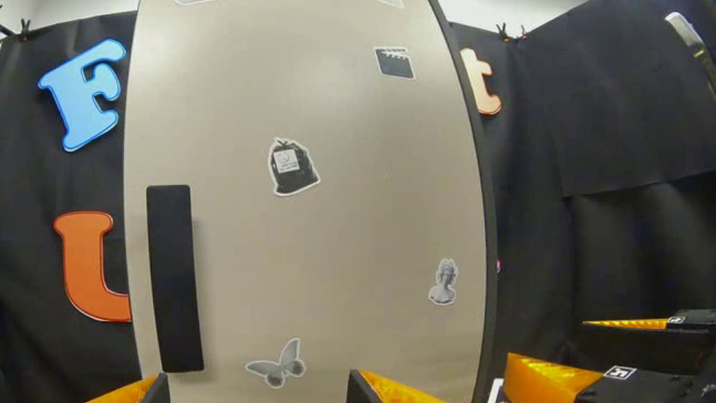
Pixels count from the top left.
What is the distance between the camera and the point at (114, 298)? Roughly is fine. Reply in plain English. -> About 58 cm from the camera.
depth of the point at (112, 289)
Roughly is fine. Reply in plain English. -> Approximately 58 cm.
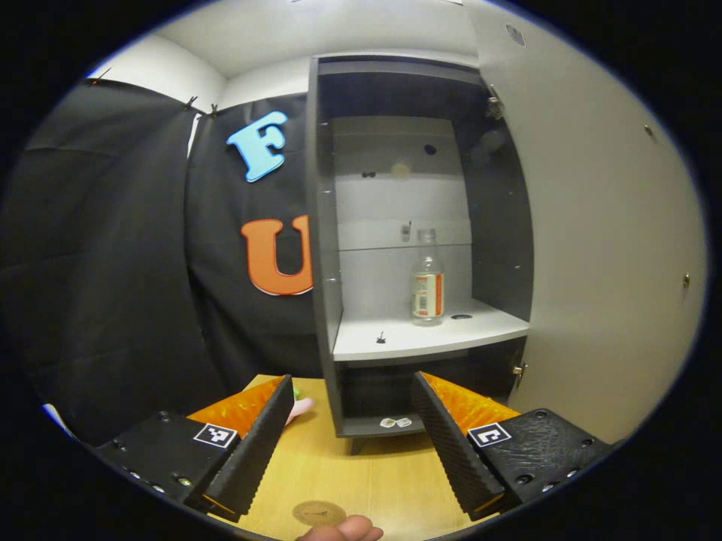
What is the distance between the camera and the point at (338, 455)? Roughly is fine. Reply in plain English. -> About 37 cm from the camera.
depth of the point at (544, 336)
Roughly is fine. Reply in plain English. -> Approximately 28 cm.
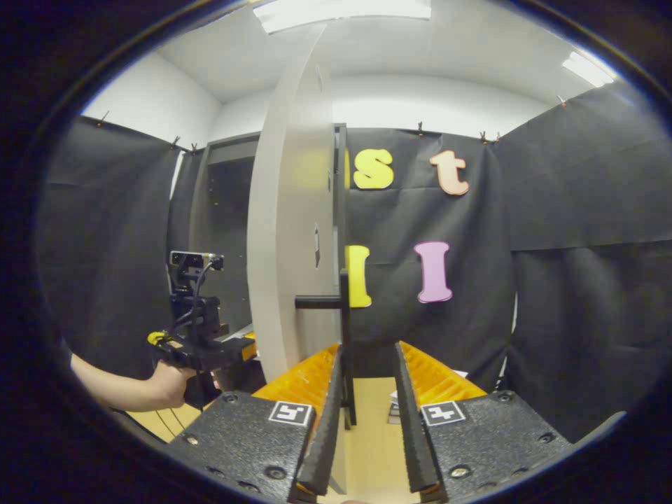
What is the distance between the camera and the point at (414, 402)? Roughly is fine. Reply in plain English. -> About 7 cm from the camera.
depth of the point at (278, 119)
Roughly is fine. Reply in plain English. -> Approximately 11 cm.
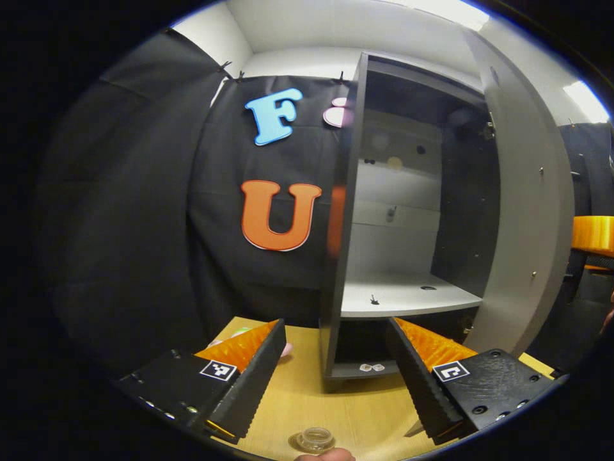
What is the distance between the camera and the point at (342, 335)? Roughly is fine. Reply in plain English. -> About 48 cm from the camera.
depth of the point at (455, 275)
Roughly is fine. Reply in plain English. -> Approximately 44 cm.
